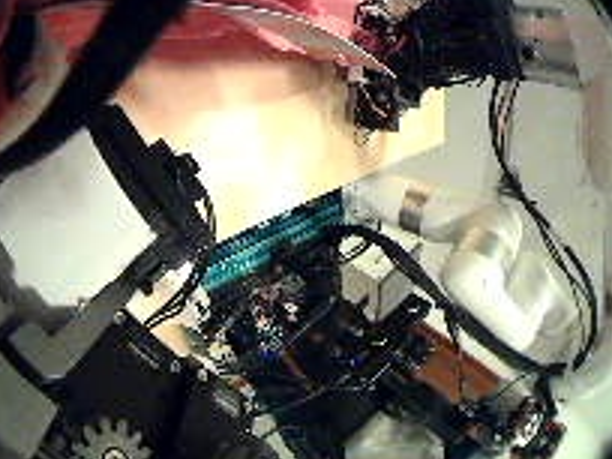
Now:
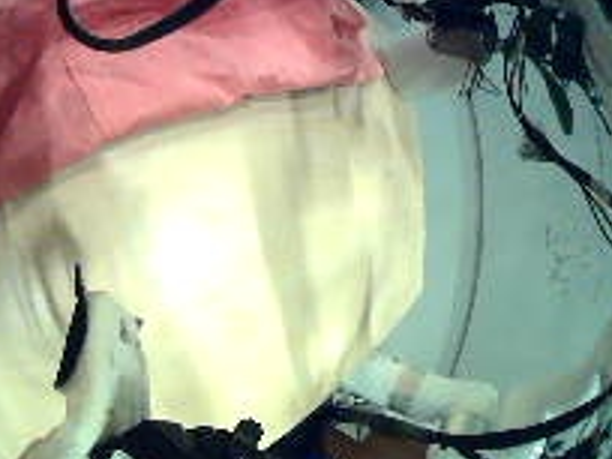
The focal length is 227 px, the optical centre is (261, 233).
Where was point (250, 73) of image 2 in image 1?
out of view
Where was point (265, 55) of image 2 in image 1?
out of view
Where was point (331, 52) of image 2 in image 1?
out of view
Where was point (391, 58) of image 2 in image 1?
out of view
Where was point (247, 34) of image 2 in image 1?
out of view
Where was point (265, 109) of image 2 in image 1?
out of view
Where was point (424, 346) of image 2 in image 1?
hidden
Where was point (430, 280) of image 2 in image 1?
[458, 161]
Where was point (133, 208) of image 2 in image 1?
out of view
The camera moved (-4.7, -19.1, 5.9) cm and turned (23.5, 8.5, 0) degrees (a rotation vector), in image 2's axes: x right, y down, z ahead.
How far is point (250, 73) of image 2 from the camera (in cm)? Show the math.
Match in image 1: out of view, so can't triangulate
Depth by eye ≈ 16.3 cm
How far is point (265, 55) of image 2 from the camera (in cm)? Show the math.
Match in image 1: out of view, so can't triangulate
Depth by eye ≈ 17.2 cm
